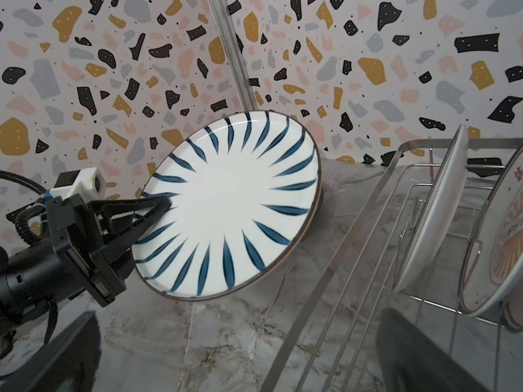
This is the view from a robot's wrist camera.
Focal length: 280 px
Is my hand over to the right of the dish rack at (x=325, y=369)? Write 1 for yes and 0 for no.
0
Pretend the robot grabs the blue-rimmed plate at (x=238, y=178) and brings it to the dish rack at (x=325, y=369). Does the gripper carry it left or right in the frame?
right
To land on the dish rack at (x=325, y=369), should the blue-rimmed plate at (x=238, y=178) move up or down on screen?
down
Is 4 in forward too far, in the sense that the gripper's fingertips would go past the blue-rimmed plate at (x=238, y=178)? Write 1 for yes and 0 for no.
0
